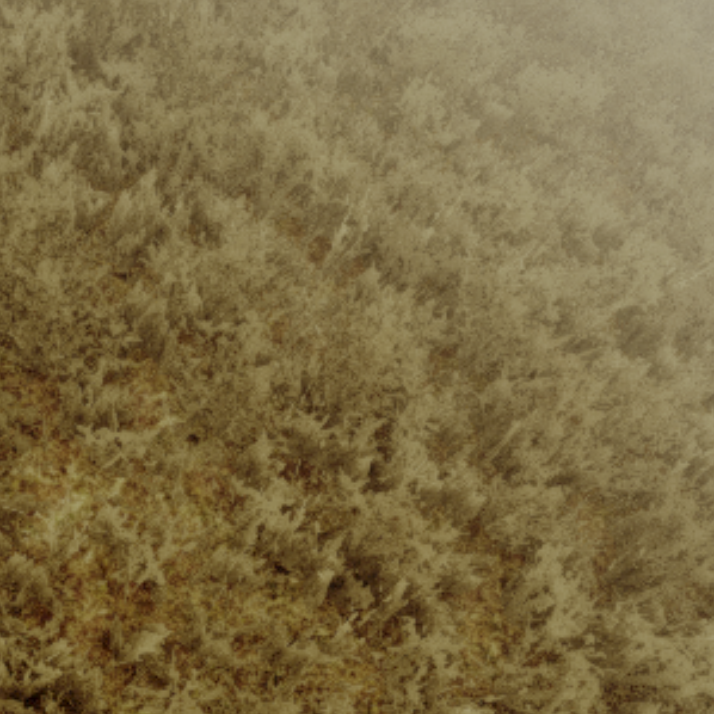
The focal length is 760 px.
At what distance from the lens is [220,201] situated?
4.58 metres

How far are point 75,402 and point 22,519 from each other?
581 mm

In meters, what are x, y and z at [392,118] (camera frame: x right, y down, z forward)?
(0.20, -1.75, 6.34)

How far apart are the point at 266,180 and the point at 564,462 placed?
2.45 m

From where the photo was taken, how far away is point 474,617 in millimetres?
4053

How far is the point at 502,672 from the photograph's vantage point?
394 centimetres

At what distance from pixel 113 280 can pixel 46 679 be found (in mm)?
2340

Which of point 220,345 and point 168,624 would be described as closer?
point 168,624

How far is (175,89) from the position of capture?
195 inches

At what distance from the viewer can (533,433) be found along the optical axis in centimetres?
455

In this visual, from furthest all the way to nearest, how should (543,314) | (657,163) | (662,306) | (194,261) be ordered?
(657,163)
(662,306)
(543,314)
(194,261)

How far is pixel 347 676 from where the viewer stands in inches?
137

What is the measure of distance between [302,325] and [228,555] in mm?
1557

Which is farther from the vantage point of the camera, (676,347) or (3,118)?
(676,347)

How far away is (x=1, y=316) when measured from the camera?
3362mm

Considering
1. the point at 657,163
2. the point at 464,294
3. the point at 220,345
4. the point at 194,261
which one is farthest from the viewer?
the point at 657,163

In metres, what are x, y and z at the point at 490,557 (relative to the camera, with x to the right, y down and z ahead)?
(0.67, 1.04, 3.99)

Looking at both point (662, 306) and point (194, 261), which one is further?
point (662, 306)

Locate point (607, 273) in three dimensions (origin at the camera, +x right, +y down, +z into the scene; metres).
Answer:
(1.64, -0.51, 5.78)

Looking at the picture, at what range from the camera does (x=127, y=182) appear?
472 cm

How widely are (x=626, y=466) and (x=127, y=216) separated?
3334 mm

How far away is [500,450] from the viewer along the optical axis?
4.74 meters

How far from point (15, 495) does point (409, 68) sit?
14.2 feet
